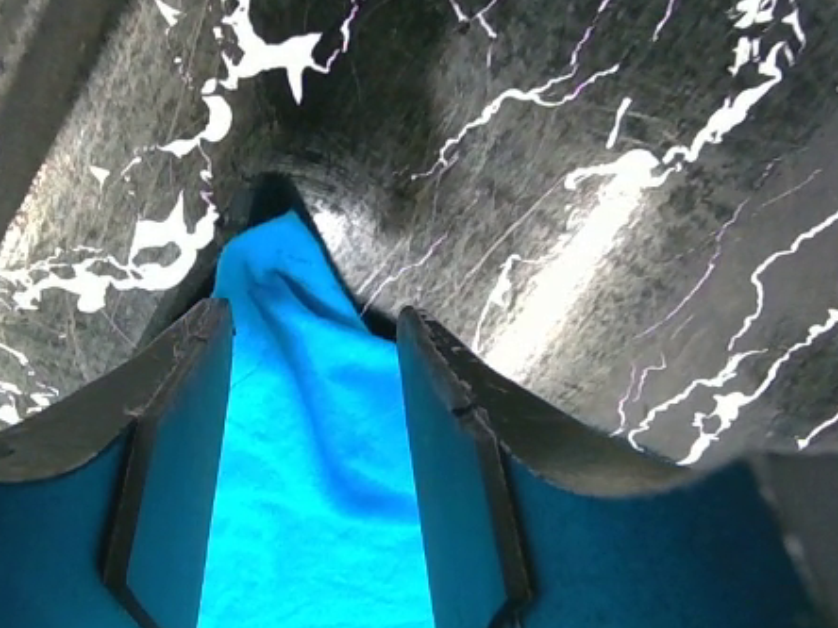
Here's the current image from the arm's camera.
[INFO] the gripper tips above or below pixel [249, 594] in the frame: above
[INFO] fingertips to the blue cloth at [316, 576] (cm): 11.1
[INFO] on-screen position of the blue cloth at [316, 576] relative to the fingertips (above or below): below
